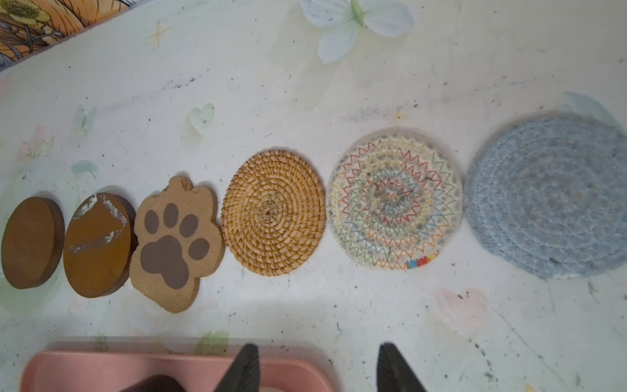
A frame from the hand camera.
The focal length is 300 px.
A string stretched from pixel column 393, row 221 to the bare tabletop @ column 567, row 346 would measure 13.0 centimetres.
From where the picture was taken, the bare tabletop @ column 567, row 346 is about 18.9 centimetres away.
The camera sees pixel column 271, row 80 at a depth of 29.7 centimetres.
